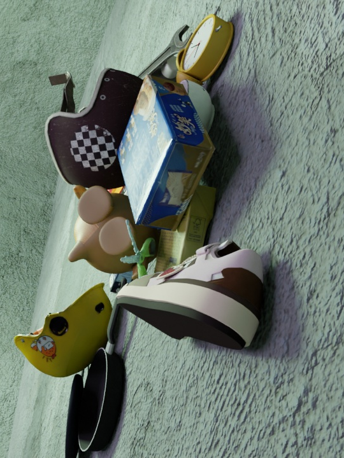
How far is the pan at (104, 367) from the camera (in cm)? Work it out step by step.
Endpoints: (116, 299), (91, 451)
Physical span: about 31.1 cm
Apparent span = sqrt((116 - 91)^2 + (451 - 299)^2) = 154 px
Focal length: about 580 px
Distance from the camera = focal length * physical span / apparent span = 580 * 31.1 / 154 = 117.1 cm
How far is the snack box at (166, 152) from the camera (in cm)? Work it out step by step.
Endpoints: (186, 90), (136, 224)
Physical span: about 22.2 cm
Apparent span = sqrt((186 - 136)^2 + (224 - 90)^2) = 143 px
Distance from the camera = focal length * physical span / apparent span = 580 * 22.2 / 143 = 90.0 cm
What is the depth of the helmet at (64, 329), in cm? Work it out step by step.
Endpoints: (26, 359), (111, 303)
Physical span: about 22.7 cm
Apparent span = sqrt((111 - 26)^2 + (359 - 303)^2) = 102 px
Distance from the camera = focal length * physical span / apparent span = 580 * 22.7 / 102 = 129.1 cm
